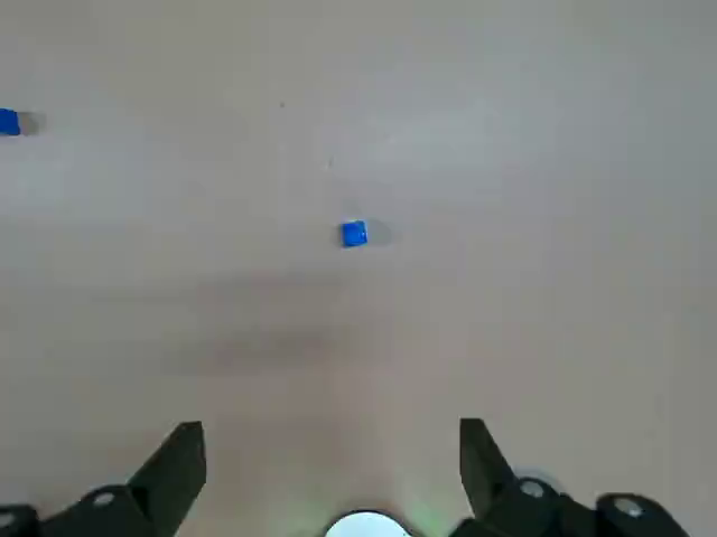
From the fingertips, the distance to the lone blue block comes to 17.6 in.
